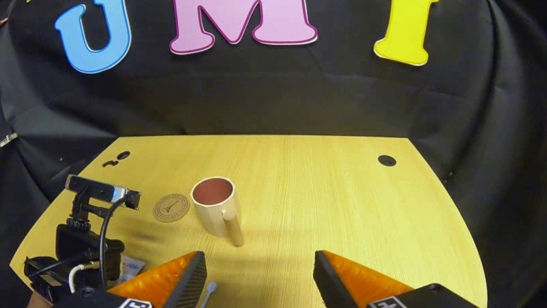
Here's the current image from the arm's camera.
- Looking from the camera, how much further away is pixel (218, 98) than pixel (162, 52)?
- about 119 millimetres
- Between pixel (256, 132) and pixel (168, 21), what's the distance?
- about 437 millimetres
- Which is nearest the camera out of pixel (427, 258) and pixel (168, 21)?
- pixel (427, 258)
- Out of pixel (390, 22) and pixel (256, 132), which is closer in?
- pixel (390, 22)
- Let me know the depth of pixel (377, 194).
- about 419 millimetres
